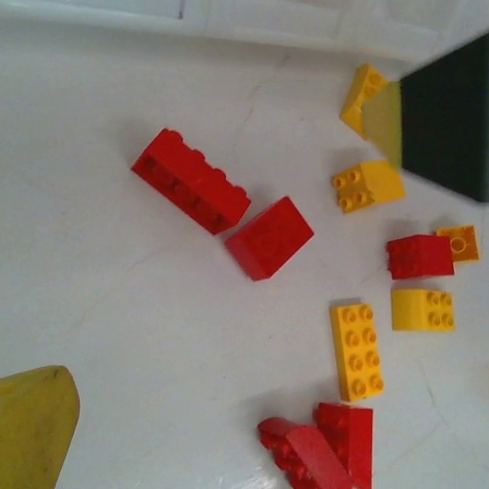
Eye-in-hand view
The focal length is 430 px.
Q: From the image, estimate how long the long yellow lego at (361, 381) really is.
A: My estimate is 61 millimeters.
